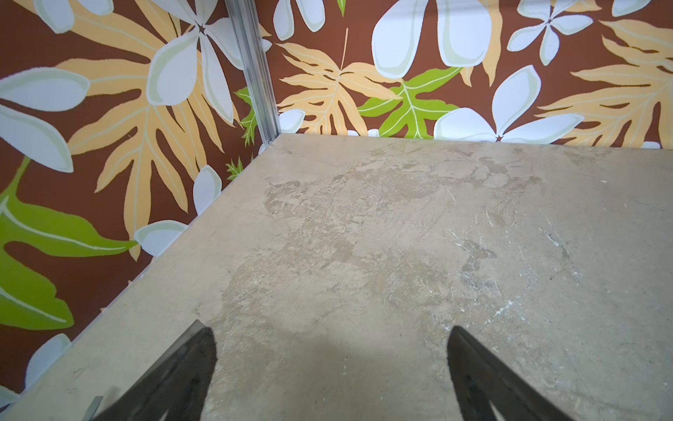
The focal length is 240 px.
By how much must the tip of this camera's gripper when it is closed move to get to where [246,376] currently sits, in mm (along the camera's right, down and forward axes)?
(-68, 72, 87)

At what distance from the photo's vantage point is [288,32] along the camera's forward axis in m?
0.443

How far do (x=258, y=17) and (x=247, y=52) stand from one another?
61 millimetres

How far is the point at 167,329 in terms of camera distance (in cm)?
21.6

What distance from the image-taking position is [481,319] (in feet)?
0.650

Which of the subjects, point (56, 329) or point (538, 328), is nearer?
point (538, 328)

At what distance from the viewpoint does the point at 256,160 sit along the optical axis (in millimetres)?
441

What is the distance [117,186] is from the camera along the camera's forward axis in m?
0.280

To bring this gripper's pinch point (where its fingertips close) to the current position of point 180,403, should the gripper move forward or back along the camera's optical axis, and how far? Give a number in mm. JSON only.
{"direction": "back", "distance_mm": 18}

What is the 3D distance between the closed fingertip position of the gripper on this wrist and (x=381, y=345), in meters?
0.116

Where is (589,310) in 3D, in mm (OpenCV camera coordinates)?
(213, 81, 196)

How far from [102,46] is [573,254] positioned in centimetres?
52.8

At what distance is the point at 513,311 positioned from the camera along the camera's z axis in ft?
0.657

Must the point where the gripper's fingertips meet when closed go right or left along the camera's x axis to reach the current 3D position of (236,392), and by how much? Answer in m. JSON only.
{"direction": "left", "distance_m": 0.073}

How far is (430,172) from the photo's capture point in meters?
0.362

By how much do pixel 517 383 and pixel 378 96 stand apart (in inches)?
18.64

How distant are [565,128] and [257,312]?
557 mm

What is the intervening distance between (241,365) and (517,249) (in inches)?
11.13

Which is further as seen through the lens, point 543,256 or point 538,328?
point 543,256

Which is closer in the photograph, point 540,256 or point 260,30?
point 540,256

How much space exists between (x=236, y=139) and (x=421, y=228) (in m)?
0.386

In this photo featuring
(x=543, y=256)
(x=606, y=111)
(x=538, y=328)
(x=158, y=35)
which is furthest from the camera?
(x=606, y=111)

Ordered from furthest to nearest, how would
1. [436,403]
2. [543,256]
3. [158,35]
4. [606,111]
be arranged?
[606,111], [158,35], [543,256], [436,403]

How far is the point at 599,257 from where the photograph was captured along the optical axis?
23.0 cm

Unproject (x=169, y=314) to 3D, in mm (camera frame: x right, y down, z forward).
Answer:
(-158, 96, 226)

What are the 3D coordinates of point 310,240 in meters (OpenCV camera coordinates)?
(-0.028, 0.037, 0.282)

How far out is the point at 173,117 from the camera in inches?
13.33
